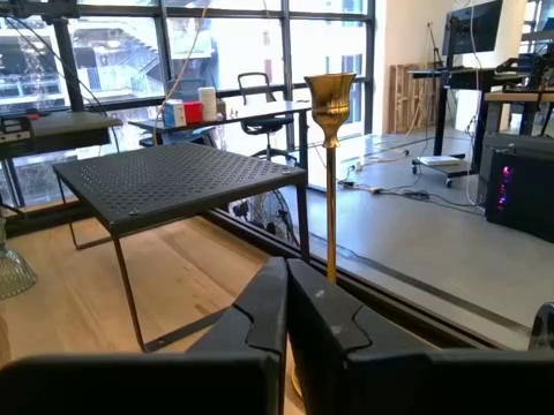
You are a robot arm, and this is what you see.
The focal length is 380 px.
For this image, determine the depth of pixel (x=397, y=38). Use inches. 202.2 inches.
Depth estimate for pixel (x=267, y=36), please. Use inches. 166.0 inches.
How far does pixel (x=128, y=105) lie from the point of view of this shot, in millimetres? 3545 millimetres.
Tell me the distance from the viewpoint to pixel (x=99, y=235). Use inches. 24.1 inches.
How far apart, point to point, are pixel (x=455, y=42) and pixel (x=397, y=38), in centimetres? 218.1 centimetres.
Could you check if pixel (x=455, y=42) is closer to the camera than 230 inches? Yes.
